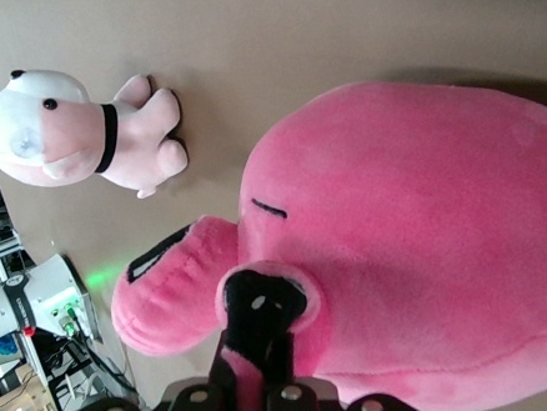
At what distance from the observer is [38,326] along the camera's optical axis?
117.1 centimetres

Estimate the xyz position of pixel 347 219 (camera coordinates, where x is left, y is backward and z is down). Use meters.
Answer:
(-0.027, -0.177, 0.005)

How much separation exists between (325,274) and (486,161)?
0.075 m

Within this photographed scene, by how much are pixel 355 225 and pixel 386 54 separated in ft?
0.506

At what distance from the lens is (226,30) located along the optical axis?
39.9 centimetres

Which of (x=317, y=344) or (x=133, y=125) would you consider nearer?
(x=317, y=344)

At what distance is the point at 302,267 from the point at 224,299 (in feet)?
0.122

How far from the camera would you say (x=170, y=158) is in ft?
1.694

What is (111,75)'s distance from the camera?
61.2 centimetres

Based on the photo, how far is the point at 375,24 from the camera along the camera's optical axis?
0.285 metres

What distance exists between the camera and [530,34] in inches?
8.72

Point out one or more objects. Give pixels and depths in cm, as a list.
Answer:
- pale plush (75,134): 44.1 cm
- toy (448,240): 17.0 cm

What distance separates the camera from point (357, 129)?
0.196 m

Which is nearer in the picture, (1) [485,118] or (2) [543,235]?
(2) [543,235]

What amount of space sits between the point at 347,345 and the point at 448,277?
0.140 ft

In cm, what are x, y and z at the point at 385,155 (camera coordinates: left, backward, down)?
(-4.3, -18.4, -1.9)

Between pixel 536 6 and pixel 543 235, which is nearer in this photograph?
pixel 543 235

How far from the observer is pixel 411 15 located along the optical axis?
26.5 centimetres
